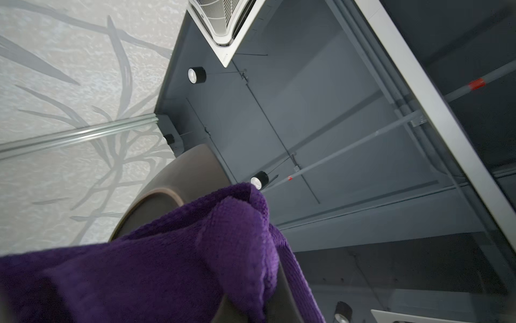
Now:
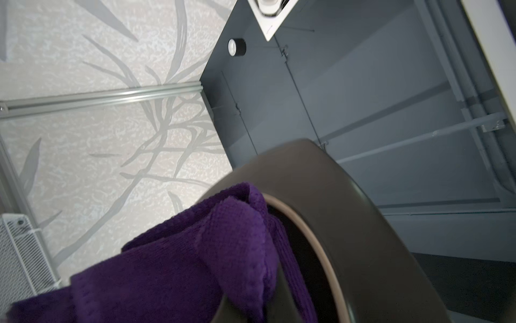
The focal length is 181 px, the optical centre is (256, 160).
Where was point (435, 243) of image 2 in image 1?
[399, 230]
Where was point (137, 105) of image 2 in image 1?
[87, 144]
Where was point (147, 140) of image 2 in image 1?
[100, 178]
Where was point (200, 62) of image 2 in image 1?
[151, 96]
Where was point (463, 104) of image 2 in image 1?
[394, 106]
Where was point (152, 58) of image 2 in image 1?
[98, 98]
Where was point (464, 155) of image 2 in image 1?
[406, 148]
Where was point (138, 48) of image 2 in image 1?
[81, 91]
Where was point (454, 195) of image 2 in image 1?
[406, 184]
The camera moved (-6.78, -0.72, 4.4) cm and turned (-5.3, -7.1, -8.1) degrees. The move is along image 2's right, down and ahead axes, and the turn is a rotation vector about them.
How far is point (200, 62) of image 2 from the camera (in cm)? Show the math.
Match in image 1: (151, 96)
Lens distortion: small, but non-square pixels can throw off triangulation
Depth by eye ≈ 63.9 cm
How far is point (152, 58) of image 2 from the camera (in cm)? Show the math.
Match in image 1: (98, 98)
Lens distortion: small, but non-square pixels can throw off triangulation
Depth by eye ≈ 52.3 cm
